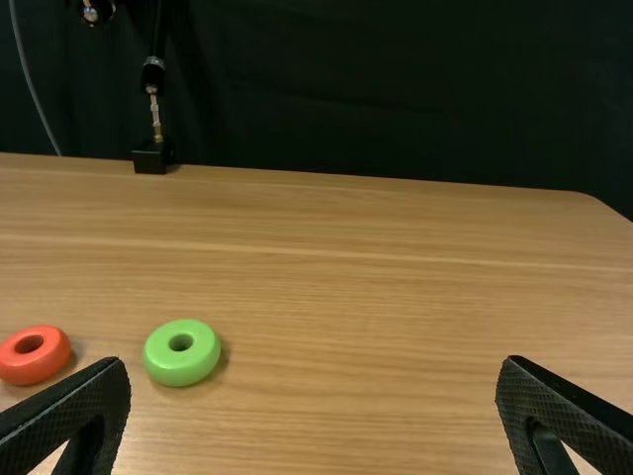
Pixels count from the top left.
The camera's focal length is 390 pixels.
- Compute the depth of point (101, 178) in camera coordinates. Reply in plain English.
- Depth: 54.4 cm.
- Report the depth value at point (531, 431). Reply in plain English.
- 8.1 cm, roughly.
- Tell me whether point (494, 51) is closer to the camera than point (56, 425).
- No
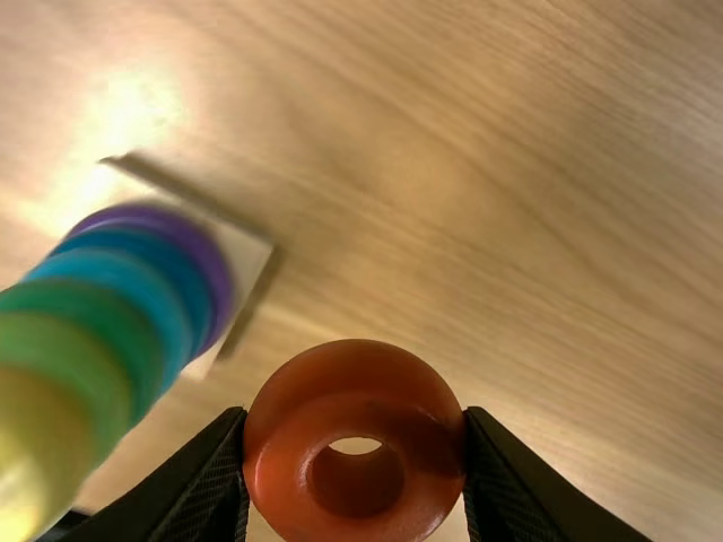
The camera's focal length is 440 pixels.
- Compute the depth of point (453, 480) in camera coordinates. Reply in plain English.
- Depth: 8.5 cm.
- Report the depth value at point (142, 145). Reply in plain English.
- 20.4 cm, roughly.
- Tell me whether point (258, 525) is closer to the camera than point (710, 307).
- No
